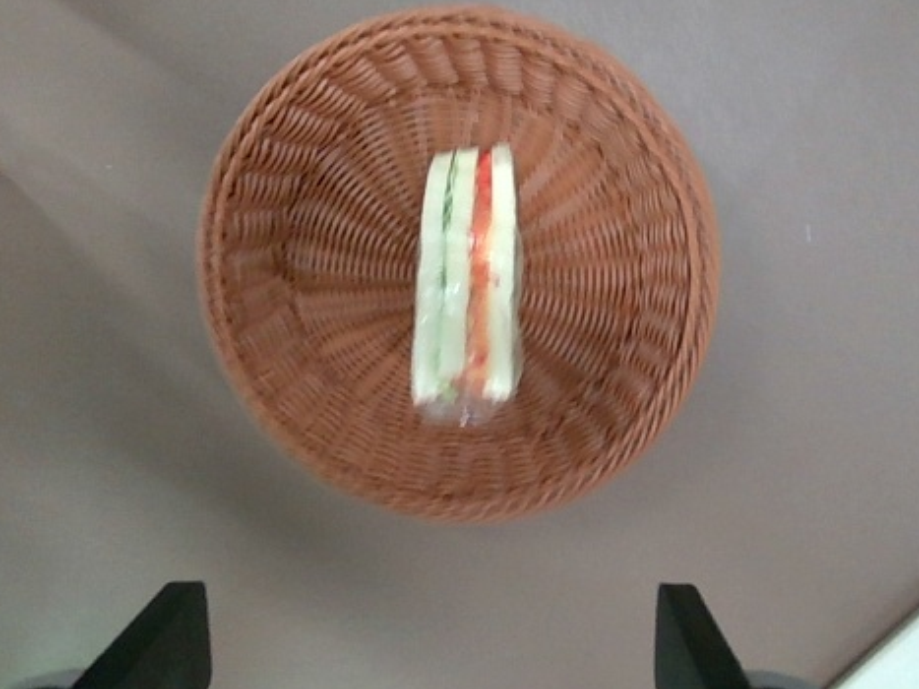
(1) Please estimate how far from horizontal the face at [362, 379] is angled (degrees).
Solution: 0°
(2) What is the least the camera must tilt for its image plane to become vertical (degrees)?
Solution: 72°
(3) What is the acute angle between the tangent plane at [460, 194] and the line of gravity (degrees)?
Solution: 44°
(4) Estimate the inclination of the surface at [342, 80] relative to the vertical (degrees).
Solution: 30°
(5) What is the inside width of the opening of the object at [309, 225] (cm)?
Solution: 27.4cm
